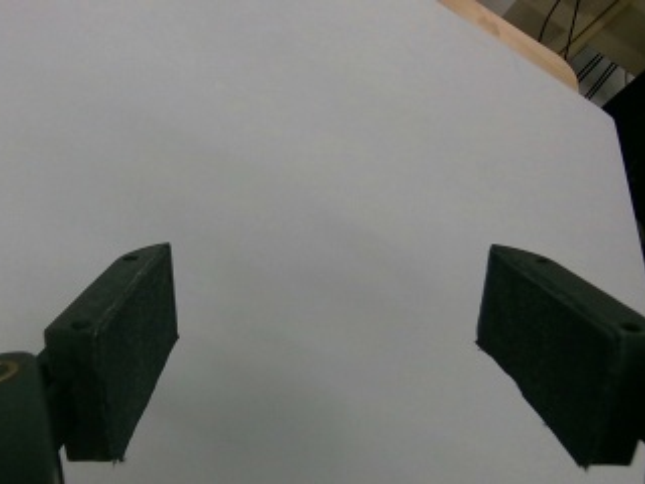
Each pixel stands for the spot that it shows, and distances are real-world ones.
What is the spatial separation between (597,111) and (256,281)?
1.098 feet

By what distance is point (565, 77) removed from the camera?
41.5 centimetres

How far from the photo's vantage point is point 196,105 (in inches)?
7.29

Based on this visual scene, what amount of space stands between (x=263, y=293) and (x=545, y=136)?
9.57 inches

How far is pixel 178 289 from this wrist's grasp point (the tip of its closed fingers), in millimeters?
59

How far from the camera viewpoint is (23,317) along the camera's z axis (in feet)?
0.393

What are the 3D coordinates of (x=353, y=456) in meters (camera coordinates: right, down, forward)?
(0.010, 0.071, 0.145)

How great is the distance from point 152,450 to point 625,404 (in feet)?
0.366

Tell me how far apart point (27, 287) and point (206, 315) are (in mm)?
54

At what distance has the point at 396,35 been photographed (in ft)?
0.933

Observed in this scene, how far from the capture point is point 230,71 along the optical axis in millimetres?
204

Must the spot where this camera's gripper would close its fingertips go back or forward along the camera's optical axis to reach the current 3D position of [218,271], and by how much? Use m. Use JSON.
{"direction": "forward", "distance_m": 0.041}

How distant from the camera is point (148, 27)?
0.194 m

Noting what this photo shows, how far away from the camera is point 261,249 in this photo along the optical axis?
6.55 inches

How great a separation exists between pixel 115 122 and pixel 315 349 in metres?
0.115

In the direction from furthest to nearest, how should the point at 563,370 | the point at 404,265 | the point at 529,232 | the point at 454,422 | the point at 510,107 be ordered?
the point at 510,107 → the point at 529,232 → the point at 404,265 → the point at 454,422 → the point at 563,370

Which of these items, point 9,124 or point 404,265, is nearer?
point 9,124

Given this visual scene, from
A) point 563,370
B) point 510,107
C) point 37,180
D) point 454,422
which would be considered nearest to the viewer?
point 563,370

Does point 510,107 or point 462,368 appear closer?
point 462,368

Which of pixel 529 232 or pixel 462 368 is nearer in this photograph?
pixel 462 368

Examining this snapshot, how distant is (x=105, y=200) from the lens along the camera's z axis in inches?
5.80

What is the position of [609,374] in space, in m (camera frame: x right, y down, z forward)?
(0.043, 0.020, 0.070)

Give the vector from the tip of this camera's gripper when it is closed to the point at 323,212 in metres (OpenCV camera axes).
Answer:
(0.000, -0.019, 0.076)

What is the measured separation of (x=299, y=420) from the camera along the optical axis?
14.3 cm

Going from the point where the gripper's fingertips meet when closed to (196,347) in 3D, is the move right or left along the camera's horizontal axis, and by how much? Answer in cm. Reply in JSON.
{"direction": "left", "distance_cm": 4.1}

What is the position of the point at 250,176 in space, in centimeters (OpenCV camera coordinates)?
(-3.0, -2.7, 18.0)

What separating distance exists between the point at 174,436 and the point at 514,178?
23.0 centimetres
